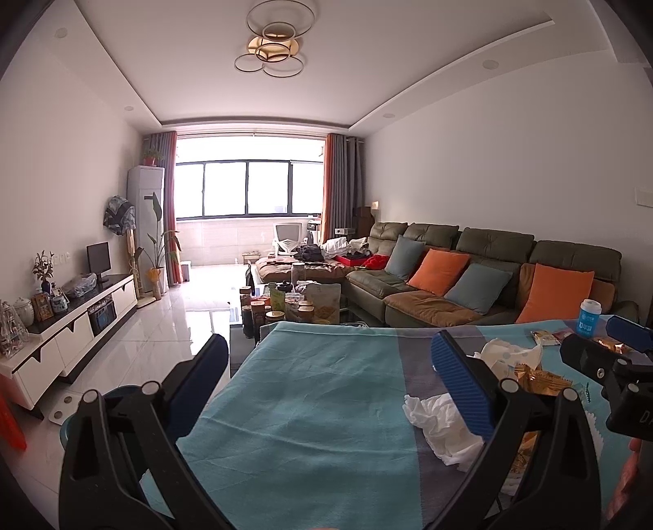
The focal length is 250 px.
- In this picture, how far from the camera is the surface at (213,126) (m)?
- around 2.86 metres
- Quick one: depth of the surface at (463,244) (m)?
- around 1.85 metres
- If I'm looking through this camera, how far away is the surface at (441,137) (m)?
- around 2.23 metres
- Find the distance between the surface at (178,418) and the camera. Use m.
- around 0.06 metres
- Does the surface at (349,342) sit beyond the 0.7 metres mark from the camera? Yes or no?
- no
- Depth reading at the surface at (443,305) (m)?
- around 1.48 metres
